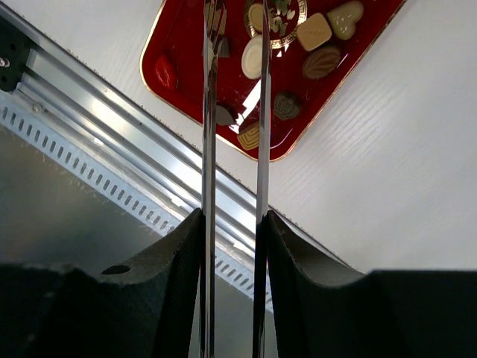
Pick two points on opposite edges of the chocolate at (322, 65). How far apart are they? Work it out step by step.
True span ≈ 2.2 cm
Opposite edges: (315, 50), (327, 74)
Span in the image = √((327 - 315)² + (74 - 50)²) = 27 px
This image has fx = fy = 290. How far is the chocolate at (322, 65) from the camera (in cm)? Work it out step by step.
Distance from the camera = focal length × true span / span in the image = 290 × 2.2 / 27 = 23.6 cm
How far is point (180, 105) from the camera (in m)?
0.287
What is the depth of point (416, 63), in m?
0.249
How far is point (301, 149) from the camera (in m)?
0.302
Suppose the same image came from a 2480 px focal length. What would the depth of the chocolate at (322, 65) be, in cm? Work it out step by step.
Distance from the camera = focal length × true span / span in the image = 2480 × 2.2 / 27 = 202.1 cm
